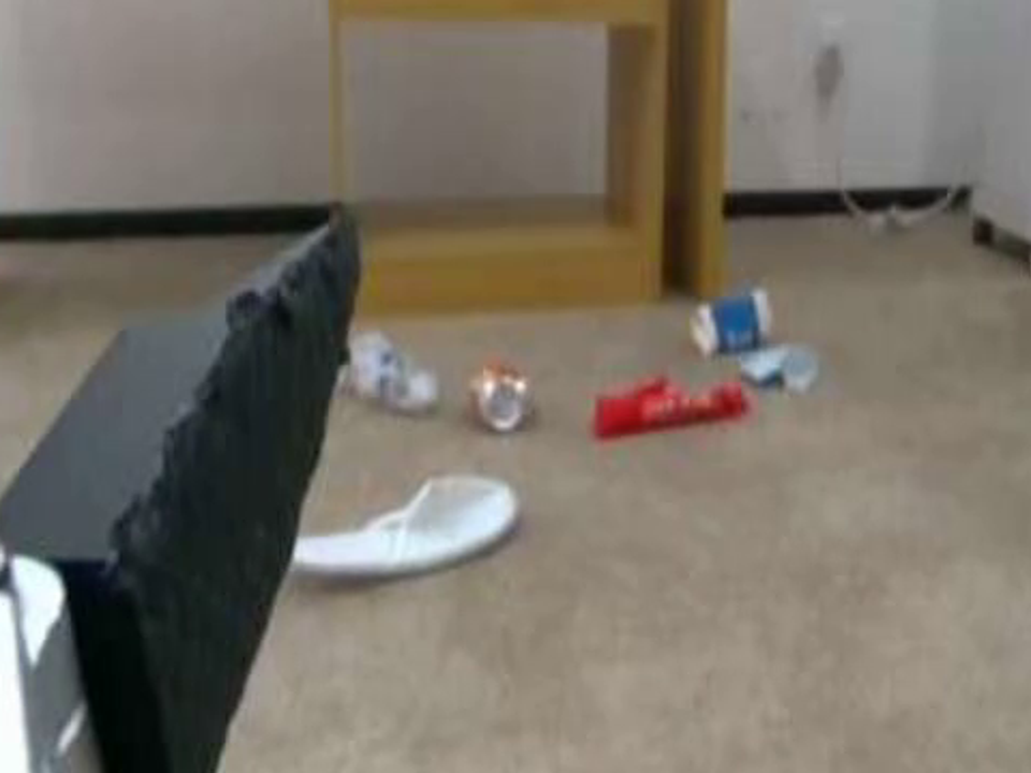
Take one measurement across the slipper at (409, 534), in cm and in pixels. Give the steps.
Physical span ~ 22.5 cm
Endpoints: (310, 574), (513, 493)
Span in pixels = sqrt((513 - 310)**2 + (574 - 493)**2) = 219 px
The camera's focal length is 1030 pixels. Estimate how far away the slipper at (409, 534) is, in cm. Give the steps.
Distance from the camera = focal length * physical span / span in pixels = 1030 * 22.5 / 219 = 105.8 cm
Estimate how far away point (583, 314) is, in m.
1.822
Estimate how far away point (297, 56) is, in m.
2.227
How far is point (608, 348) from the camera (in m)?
1.672
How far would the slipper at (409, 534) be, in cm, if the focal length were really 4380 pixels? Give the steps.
Distance from the camera = focal length * physical span / span in pixels = 4380 * 22.5 / 219 = 450.0 cm
